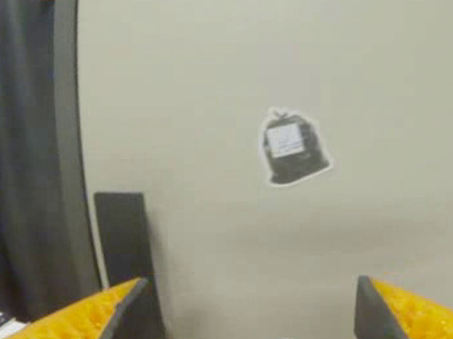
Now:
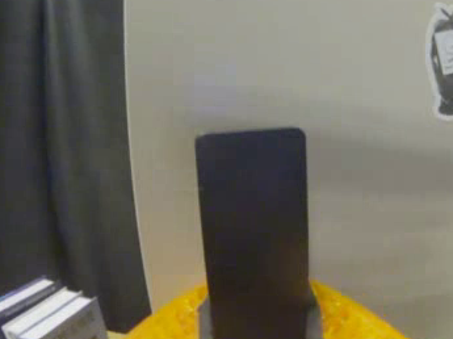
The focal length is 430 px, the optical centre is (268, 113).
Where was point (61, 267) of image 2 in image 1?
[11, 300]
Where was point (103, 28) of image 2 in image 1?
[43, 62]
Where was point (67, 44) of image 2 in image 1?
[9, 73]
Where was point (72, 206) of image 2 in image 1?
[18, 234]
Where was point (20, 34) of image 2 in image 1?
out of view
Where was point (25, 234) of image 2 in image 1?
out of view
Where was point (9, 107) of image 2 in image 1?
out of view
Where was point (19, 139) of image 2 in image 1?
out of view
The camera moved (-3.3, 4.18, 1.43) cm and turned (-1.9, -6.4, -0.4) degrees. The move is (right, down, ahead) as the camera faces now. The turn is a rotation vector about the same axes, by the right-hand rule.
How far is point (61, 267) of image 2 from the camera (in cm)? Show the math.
Same point in image 1: (11, 300)
Lens distortion: too large to triangulate
Depth ≈ 82.5 cm
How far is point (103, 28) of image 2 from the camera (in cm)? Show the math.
Same point in image 1: (43, 62)
Lens distortion: too large to triangulate
Depth ≈ 81.5 cm
